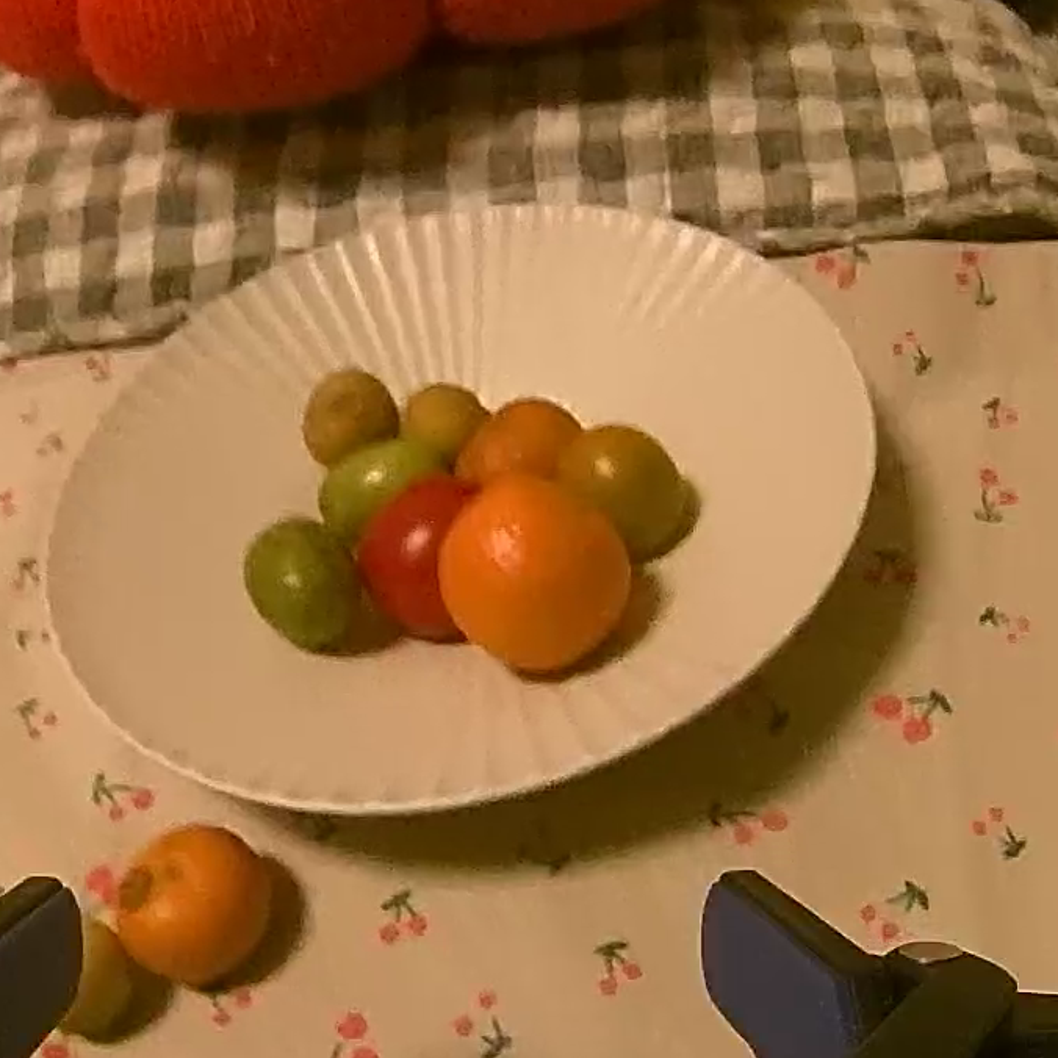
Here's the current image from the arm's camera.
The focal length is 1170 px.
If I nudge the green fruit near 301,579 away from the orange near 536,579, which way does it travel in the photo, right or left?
Left
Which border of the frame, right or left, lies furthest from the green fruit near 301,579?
Right
